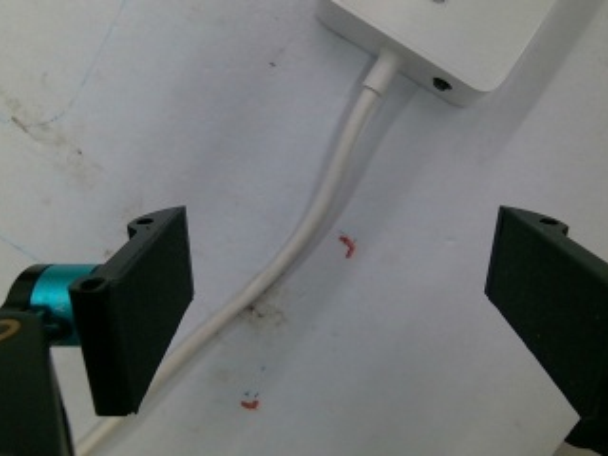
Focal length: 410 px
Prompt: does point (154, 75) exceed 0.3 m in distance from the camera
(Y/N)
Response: N

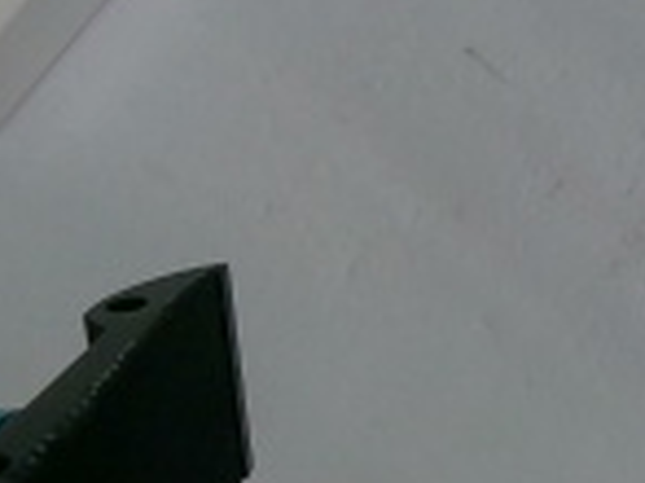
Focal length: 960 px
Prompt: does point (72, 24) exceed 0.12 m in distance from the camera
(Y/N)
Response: Y

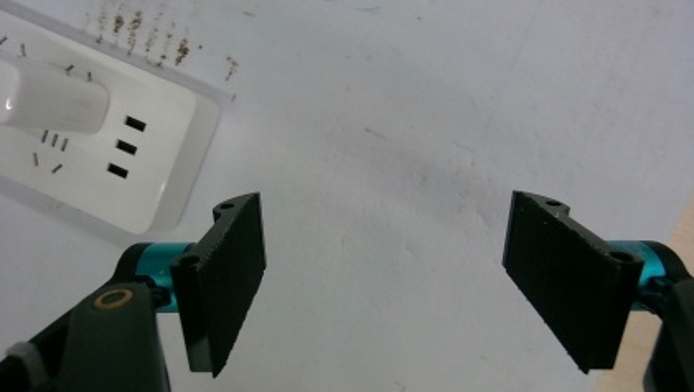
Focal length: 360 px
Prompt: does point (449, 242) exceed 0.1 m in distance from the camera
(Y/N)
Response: Y

